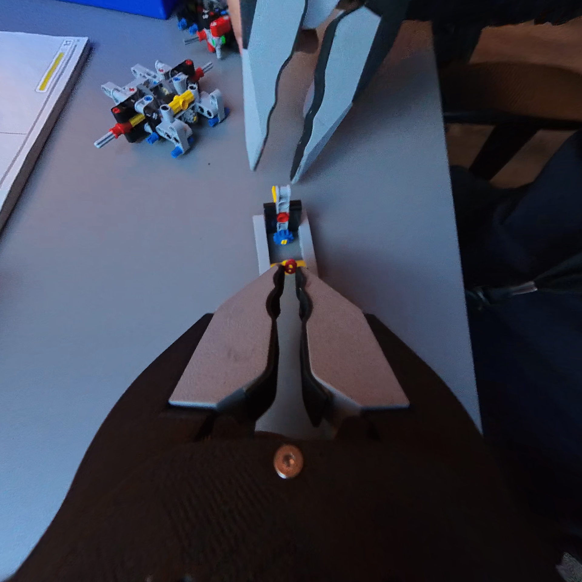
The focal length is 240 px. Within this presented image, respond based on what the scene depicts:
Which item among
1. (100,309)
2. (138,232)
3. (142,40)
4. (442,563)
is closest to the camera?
(442,563)

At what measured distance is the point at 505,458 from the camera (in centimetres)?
23.7

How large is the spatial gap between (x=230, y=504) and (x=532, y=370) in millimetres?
252

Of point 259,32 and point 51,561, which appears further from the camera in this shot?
point 259,32

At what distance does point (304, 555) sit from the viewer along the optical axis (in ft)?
0.13

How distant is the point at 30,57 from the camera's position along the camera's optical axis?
8.97 inches

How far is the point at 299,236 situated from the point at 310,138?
0.218ft

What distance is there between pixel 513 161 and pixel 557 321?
4.460 ft

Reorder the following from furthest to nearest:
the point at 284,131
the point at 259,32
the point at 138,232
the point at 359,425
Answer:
1. the point at 284,131
2. the point at 138,232
3. the point at 259,32
4. the point at 359,425

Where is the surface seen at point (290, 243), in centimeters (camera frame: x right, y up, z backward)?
(-0.1, 3.6, -18.4)

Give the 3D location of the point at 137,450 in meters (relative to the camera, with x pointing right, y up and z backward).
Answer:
(-0.035, -0.036, -0.055)

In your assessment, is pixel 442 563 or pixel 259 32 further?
pixel 259 32

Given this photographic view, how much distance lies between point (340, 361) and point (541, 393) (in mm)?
222

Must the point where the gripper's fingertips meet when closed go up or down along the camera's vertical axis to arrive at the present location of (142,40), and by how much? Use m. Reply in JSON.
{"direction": "up", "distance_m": 0.244}

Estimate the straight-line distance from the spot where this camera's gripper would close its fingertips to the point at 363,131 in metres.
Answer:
0.17

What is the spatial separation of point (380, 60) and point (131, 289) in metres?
0.22

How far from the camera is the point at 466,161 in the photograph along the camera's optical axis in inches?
42.42

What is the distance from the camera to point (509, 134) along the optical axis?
347 millimetres

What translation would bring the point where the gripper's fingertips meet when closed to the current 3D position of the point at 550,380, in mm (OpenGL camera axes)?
(195, -83, -31)

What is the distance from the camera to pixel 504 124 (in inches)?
11.74

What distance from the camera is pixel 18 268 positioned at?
16.5 cm

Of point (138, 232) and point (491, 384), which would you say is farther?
point (491, 384)

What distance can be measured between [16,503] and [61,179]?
0.687 feet

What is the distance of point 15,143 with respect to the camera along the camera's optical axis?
0.19 metres

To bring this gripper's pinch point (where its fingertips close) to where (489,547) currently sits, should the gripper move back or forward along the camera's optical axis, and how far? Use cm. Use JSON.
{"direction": "back", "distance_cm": 11.3}

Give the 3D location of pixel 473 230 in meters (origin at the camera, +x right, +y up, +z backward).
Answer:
(0.193, 0.064, -0.257)

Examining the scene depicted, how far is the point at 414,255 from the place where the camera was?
0.19m
